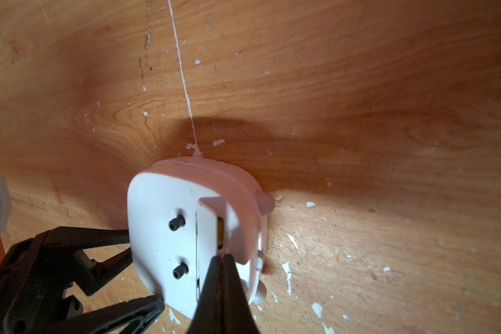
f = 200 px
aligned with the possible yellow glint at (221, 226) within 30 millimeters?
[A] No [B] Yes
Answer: B
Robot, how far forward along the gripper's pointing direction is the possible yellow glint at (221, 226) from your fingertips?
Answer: 8 millimeters
